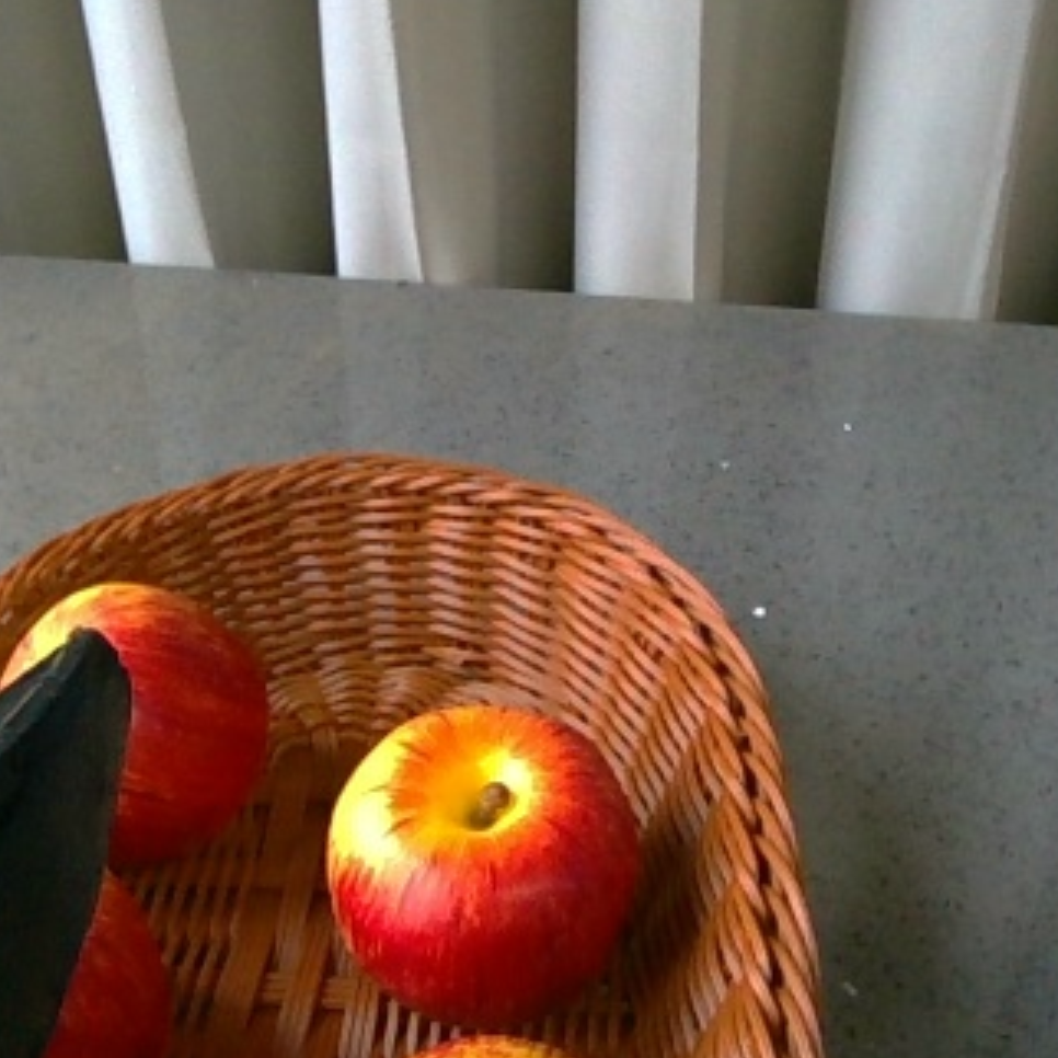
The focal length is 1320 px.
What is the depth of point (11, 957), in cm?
8.2
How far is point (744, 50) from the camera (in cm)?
62.7
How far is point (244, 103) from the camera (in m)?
0.69
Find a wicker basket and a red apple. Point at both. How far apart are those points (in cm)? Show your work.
Wicker basket: pixel (392, 583), depth ~ 43.5 cm
Red apple: pixel (481, 846), depth ~ 28.8 cm
Offset in the image plane ~ 5.1 cm
Depth offset = 43.5 - 28.8 = 14.7 cm
Distance = sqrt(offset in the image plane**2 + depth offset**2) = sqrt(5.1**2 + 14.7**2) = 15.6 cm
